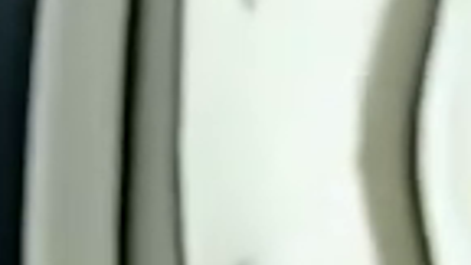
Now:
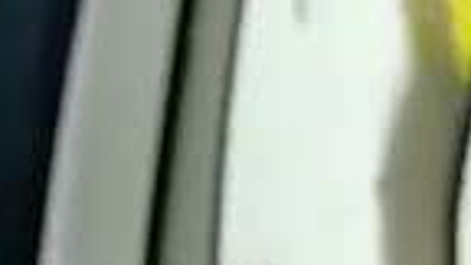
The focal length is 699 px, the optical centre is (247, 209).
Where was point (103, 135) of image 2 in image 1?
[81, 131]
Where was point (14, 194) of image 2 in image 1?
out of view
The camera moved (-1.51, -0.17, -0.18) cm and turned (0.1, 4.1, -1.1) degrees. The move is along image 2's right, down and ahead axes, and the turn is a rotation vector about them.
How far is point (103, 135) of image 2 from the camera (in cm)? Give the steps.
Match in image 1: (81, 131)
Lens distortion: small
Corrected for the turn = (81, 131) rotated by (-0.1, -4.1, 1.1) degrees = (29, 127)
Shift in x = 29 - 103 = -74 px
Pixels from centre = 29 - 247 = -218 px
Depth = (focal length * move right - pixels from centre * move ahead) / shift = (699 * (-1.51) - (-218) * (-0.18)) / (-74) = (-1055.49 - 39.24) / (-74) = -1094.73 / (-74) = 14.8 cm
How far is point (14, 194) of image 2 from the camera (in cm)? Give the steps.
Match in image 1: out of view, so can't triangulate
Depth by eye ~ 13.6 cm
